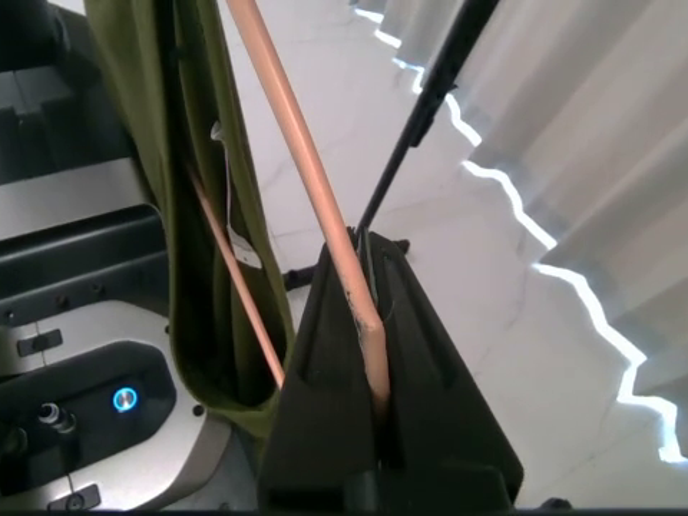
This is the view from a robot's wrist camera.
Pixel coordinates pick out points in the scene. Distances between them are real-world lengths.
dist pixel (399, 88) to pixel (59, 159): 5.1 feet
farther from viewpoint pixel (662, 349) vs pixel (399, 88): pixel (399, 88)
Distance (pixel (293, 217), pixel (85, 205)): 3.2 feet
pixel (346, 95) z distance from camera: 5.4 feet
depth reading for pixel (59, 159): 1.2 feet
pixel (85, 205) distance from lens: 1.1 feet
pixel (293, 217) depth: 4.3 feet
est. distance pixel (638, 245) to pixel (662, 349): 0.9 feet
